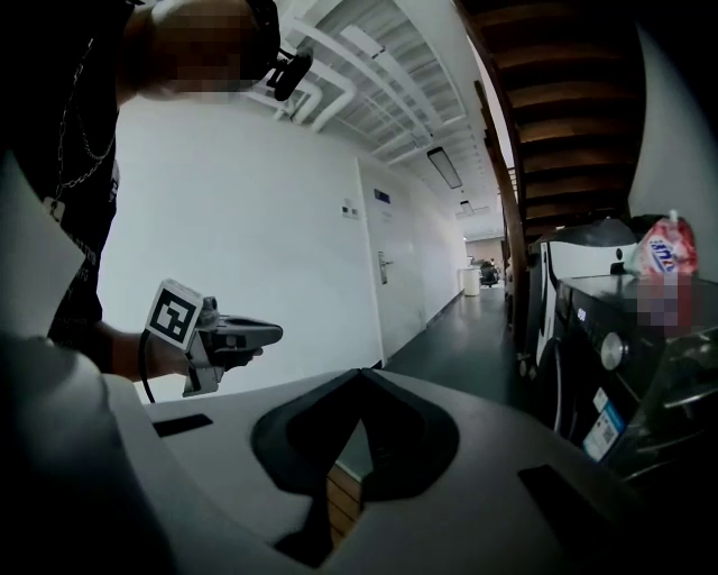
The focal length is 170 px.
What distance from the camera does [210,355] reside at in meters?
0.18

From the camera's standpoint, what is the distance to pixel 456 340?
1854mm

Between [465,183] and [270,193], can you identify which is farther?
[465,183]

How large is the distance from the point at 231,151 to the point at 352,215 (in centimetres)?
101.7

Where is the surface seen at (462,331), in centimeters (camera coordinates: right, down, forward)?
(138.6, 60.4, 204.7)

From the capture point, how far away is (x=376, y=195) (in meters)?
1.67

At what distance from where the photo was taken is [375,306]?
1.55m

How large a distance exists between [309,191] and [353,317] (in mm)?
1023

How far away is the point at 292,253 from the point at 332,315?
51.5 centimetres

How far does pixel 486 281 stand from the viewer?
4.31 m

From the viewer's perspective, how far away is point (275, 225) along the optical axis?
0.92m

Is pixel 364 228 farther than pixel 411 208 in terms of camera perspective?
No

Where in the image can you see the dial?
(611, 350)

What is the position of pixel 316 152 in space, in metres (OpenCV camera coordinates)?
(-0.357, -1.104, 1.135)

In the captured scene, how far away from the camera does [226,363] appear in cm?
21.3

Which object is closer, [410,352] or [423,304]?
[410,352]

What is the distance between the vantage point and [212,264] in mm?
676

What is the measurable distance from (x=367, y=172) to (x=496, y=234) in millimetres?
3828
